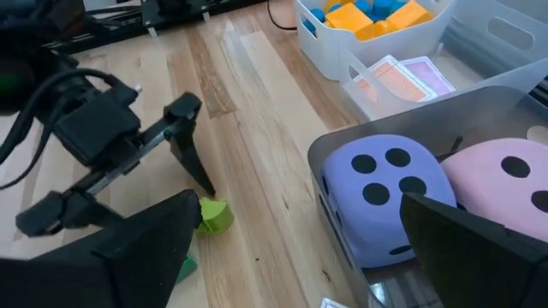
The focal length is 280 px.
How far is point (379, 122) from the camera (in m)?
0.230
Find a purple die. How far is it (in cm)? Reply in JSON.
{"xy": [382, 192], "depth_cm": 18.8}
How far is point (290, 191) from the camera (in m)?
0.293
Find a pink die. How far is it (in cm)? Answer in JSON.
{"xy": [501, 184], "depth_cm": 18.2}
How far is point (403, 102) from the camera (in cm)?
24.3
